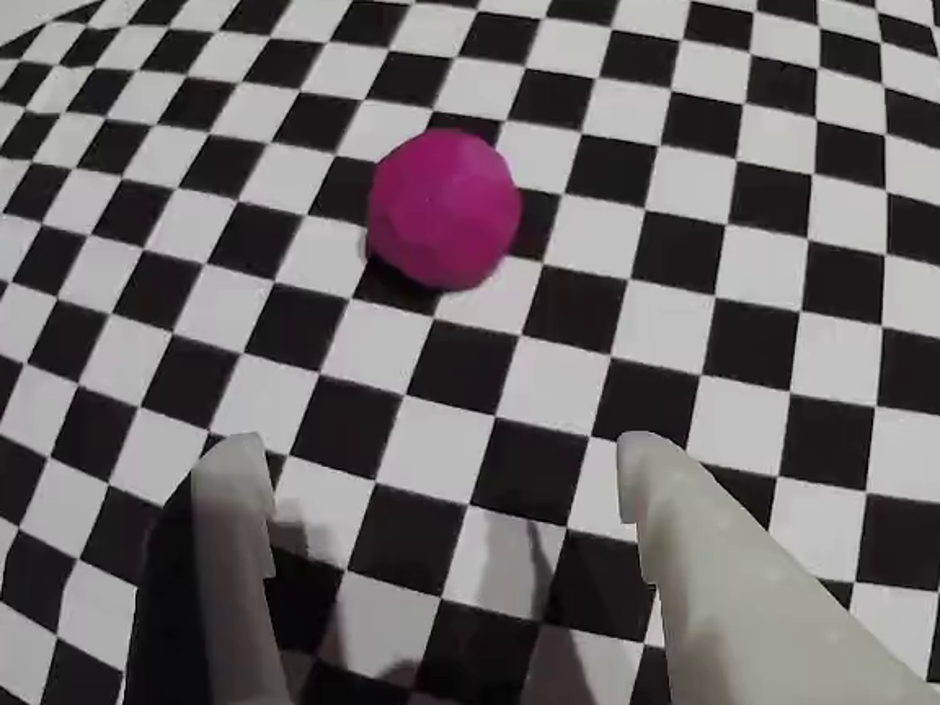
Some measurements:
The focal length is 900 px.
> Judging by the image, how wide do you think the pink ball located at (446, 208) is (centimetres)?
3.3 cm
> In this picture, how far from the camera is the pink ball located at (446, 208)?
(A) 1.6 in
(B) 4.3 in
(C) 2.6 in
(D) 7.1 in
D
